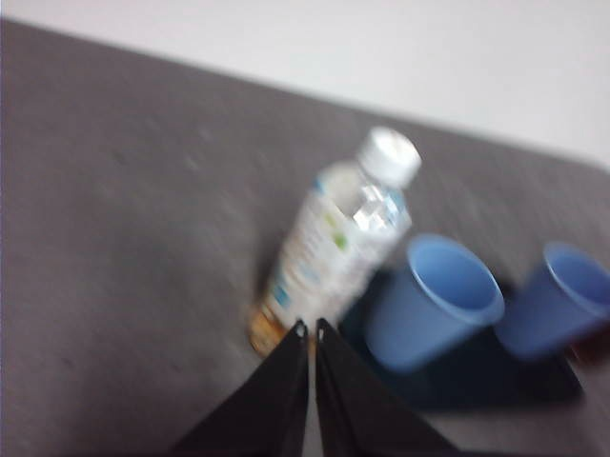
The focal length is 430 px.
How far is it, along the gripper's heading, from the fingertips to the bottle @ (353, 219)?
0.135 m
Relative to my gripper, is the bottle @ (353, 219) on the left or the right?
right
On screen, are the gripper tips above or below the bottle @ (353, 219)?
below
